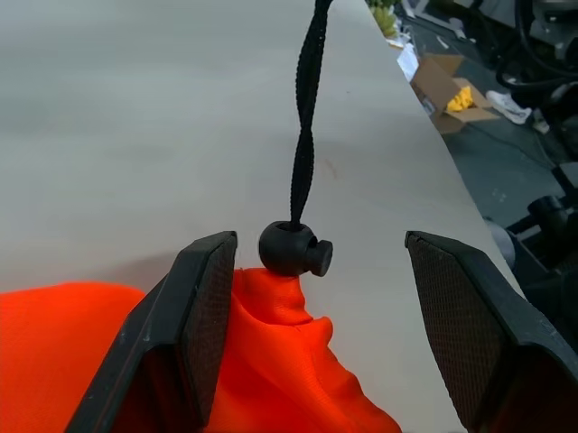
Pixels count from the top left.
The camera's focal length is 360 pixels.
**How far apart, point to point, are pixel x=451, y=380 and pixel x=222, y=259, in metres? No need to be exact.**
Close to 0.06 m.

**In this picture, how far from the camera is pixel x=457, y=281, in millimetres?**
The camera is 76 mm from pixel x=457, y=281.

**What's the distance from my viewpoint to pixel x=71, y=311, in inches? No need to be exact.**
4 in from the camera.

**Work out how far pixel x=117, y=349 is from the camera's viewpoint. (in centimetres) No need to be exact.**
Pixel x=117, y=349 sits about 6 cm away.

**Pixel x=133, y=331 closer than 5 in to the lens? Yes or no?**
yes

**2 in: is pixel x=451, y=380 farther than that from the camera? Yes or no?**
yes

